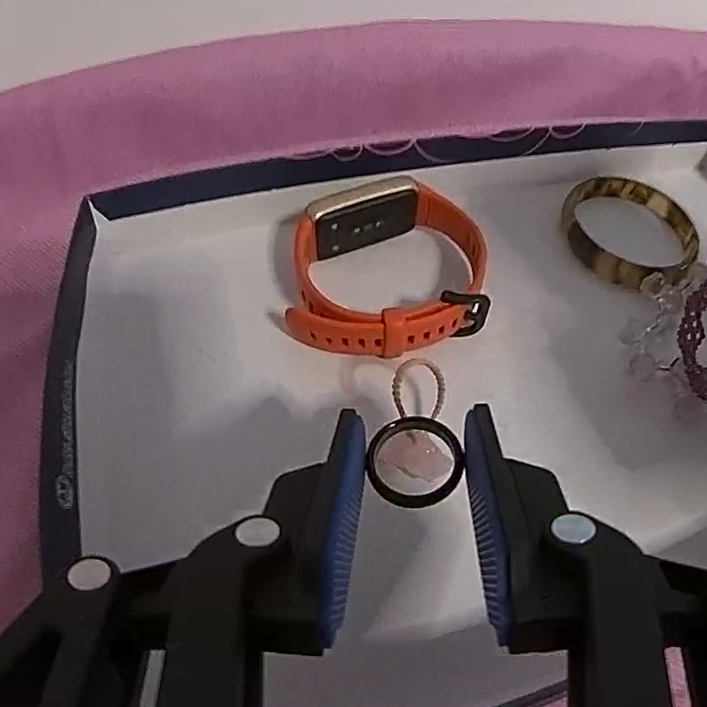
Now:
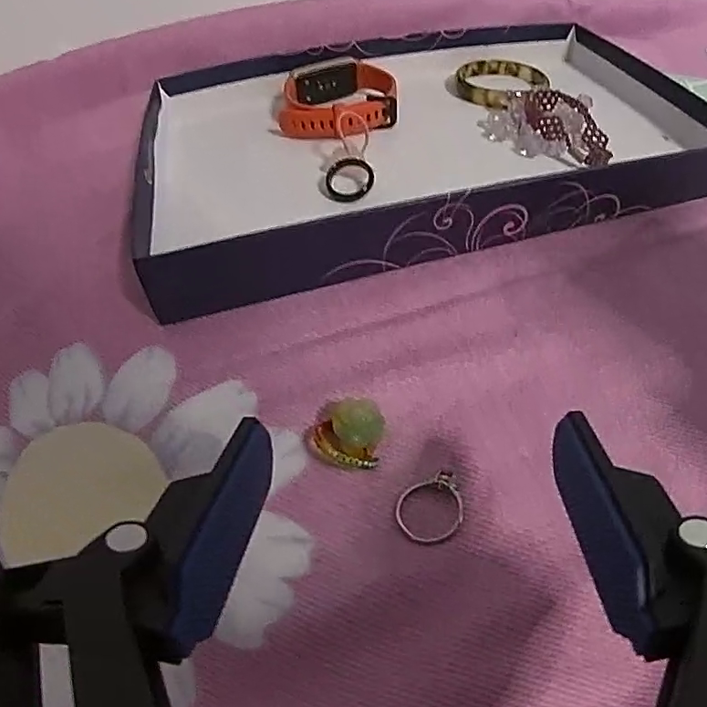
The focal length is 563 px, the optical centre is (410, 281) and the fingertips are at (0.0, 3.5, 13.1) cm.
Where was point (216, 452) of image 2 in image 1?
out of view
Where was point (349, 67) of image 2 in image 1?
[406, 196]
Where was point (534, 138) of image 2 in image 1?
[697, 380]
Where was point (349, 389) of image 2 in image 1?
out of view
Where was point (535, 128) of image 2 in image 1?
[697, 350]
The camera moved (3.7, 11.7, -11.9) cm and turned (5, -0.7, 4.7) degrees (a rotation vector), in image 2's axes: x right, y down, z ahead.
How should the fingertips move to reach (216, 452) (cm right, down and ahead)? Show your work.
Match in image 1: out of view, so can't triangulate
Depth by eye ≈ 15.7 cm
Right of the camera ≈ -5.8 cm
Down from the camera ≈ 5.2 cm
From the fingertips = (right, down, depth) - fingertips = (-5.8, 5.2, 15.7) - (0.0, 3.5, 13.1) = (-5.8, 1.7, 2.6) cm
Would the fingertips close on that exact spot? no
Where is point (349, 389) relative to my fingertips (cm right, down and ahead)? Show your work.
Match in image 1: out of view, so can't triangulate
Depth by eye ≈ 17.7 cm
Right of the camera = (x - centre x) * depth / focal length = (349 - 410) * 17.7 / 563 = -1.9 cm
Down from the camera = (y - centre y) * depth / focal length = (389 - 281) * 17.7 / 563 = 3.4 cm
From the fingertips = (right, down, depth) - fingertips = (-1.9, 3.4, 17.7) - (0.0, 3.5, 13.1) = (-1.9, -0.1, 4.6) cm
Would the fingertips close on that exact spot? no
